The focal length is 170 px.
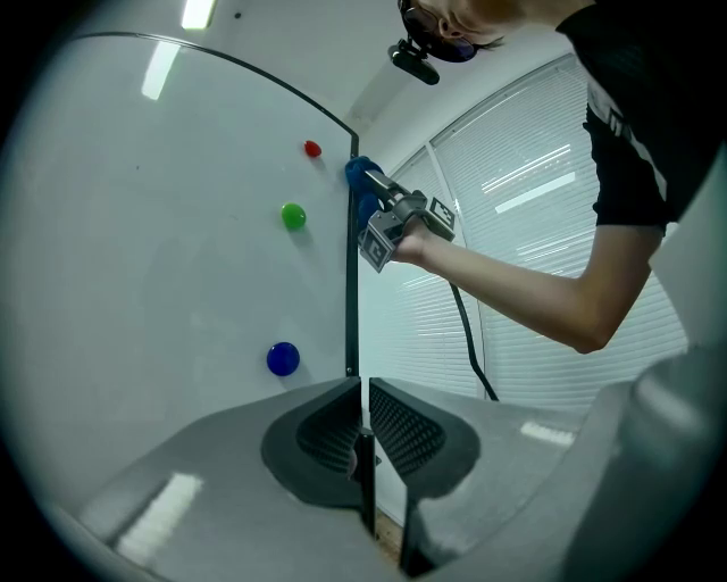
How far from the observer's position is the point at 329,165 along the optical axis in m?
0.222

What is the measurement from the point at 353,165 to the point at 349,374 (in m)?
0.313

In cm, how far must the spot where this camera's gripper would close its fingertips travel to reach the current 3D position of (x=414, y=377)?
81.2

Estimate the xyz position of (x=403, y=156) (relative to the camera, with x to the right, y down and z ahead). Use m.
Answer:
(0.281, -0.987, 1.046)

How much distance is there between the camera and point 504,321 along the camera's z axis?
51.2cm

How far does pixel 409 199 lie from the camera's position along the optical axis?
237mm

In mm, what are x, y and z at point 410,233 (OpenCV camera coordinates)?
(68, -87, 246)

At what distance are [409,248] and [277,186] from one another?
18.7 centimetres

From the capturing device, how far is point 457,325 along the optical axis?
2.170ft

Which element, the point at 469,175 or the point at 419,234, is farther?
the point at 469,175

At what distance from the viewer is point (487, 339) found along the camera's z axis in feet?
1.799

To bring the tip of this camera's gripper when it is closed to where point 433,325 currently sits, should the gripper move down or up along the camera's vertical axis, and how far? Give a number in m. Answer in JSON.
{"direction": "down", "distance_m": 0.105}

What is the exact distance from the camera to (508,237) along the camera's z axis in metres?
0.533

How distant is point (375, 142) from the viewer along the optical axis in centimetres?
136.8

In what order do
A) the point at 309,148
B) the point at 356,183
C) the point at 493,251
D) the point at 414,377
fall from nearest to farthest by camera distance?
the point at 309,148
the point at 356,183
the point at 493,251
the point at 414,377

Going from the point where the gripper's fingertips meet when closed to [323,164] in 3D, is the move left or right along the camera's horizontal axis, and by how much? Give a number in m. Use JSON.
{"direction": "left", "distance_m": 0.069}

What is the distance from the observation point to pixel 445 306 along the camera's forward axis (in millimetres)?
717

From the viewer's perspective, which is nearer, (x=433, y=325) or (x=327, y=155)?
(x=327, y=155)

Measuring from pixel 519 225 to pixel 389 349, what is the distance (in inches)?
33.91

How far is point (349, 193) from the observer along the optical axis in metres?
0.245

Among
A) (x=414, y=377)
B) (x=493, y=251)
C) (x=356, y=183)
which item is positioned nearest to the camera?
(x=356, y=183)

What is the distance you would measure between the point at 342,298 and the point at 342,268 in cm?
3.6

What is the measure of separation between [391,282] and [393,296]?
8.5cm

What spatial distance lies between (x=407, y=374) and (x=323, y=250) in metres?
0.836

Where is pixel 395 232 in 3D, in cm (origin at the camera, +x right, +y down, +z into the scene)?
(4.5, -8.6, 24.1)

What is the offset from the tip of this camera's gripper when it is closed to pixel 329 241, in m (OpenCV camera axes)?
(-0.050, -0.113, 0.088)
